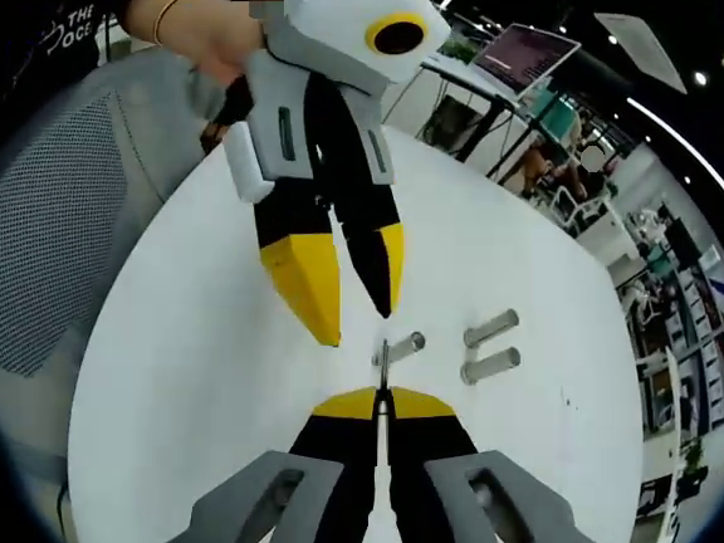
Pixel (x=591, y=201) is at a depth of 158.4 centimetres.
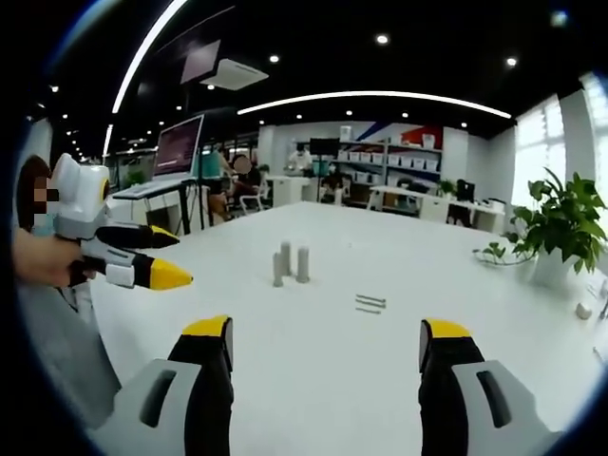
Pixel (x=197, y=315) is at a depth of 24.6 centimetres.
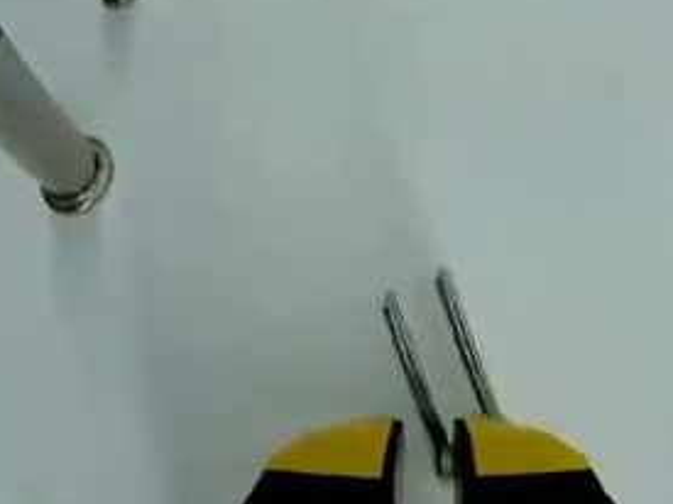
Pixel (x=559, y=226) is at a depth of 14.2 centimetres.
